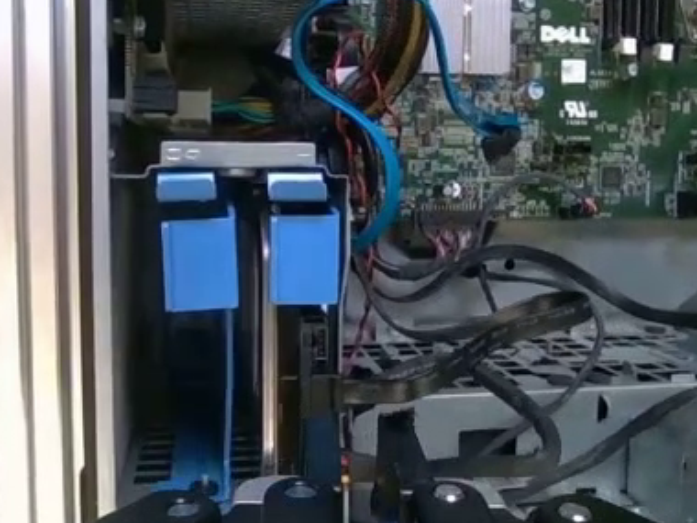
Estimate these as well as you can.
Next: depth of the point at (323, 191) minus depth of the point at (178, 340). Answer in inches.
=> roughly -4.7 inches
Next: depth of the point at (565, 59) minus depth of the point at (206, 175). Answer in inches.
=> roughly 6.5 inches
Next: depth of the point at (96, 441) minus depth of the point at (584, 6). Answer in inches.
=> roughly -6.8 inches
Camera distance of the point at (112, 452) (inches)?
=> roughly 7.6 inches
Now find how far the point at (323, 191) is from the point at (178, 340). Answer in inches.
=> roughly 5.9 inches
